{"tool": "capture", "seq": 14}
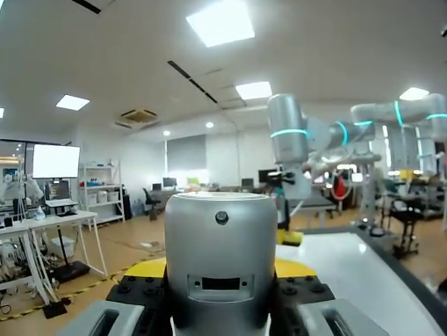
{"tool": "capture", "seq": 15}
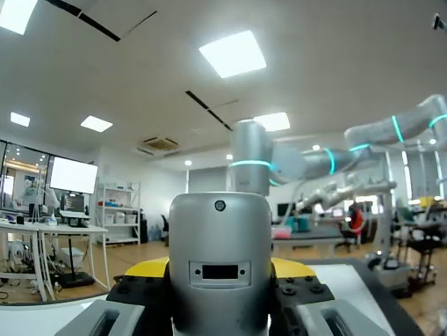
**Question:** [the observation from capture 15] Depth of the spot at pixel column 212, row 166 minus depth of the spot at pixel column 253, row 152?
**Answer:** 18 feet.

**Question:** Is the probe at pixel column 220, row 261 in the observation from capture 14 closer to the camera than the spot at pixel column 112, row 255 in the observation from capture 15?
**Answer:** Yes.

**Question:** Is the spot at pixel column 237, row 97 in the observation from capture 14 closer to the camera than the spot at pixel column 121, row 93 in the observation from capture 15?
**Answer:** No.

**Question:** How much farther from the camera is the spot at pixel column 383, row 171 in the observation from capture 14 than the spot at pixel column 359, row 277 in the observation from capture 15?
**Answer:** 10 feet.

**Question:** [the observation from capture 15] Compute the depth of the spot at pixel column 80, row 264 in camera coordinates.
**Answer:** 6 feet.

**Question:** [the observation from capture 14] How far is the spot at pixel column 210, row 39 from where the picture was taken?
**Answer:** 6 feet.

